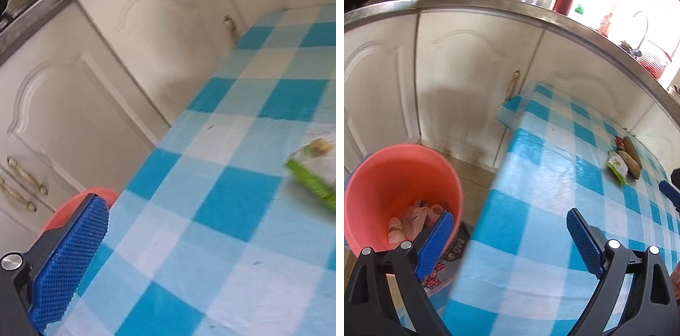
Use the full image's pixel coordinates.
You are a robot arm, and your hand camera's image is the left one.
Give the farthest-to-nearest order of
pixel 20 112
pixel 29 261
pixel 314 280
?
pixel 20 112 → pixel 314 280 → pixel 29 261

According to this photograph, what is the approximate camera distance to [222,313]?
180mm

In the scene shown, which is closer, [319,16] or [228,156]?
[228,156]

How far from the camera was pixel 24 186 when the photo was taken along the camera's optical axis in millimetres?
688

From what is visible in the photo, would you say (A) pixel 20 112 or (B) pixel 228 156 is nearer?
(B) pixel 228 156

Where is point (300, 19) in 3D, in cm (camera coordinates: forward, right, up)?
(34.2, 17.1, 19.4)

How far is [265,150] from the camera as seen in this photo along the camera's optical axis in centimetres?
24.4

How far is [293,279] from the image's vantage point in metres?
0.167

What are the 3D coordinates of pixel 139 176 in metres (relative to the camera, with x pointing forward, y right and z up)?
(0.317, -0.029, -0.009)

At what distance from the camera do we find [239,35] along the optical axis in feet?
1.570

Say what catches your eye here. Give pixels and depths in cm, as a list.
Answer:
- green-and-white snack wrapper (328, 166): 17.8 cm
- blue-checked table (225, 281): 19.3 cm

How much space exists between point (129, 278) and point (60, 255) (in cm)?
16.7

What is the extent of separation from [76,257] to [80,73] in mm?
707

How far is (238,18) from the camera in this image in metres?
0.448

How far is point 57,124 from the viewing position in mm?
715

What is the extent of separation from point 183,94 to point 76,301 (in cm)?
59.5

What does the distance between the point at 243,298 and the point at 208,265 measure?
0.122 feet

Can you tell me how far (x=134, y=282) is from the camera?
23.5 cm
